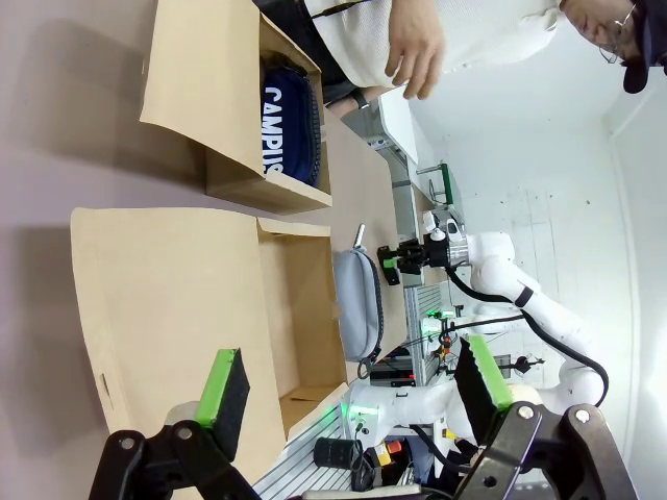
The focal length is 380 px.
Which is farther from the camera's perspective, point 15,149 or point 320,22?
point 320,22

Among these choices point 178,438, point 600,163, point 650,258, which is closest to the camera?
point 178,438

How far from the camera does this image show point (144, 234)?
250mm

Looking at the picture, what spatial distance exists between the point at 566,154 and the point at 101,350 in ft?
12.79

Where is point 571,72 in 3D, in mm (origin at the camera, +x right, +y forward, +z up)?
(1928, 2374, 1484)

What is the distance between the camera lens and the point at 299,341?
58.0 cm

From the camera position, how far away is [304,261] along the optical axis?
0.58 meters

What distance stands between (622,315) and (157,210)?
12.747ft

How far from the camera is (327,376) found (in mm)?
560

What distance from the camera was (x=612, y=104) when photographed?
8.784ft

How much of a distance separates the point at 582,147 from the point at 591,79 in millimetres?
796

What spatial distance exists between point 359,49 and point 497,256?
611 millimetres

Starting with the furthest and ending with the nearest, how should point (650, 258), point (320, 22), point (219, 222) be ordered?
point (650, 258), point (320, 22), point (219, 222)

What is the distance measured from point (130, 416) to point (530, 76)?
326.3cm

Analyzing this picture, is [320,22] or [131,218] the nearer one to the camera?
[131,218]

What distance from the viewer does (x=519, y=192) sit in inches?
128.52

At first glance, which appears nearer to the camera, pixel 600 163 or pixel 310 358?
pixel 310 358

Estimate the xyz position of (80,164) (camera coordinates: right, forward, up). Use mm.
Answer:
(-227, 279, 82)

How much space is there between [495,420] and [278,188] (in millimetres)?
378

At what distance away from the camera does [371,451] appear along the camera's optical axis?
1033mm

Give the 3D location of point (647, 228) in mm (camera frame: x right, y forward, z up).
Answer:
(2841, 2565, 244)

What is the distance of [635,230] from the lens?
2755mm

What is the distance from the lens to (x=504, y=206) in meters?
3.32
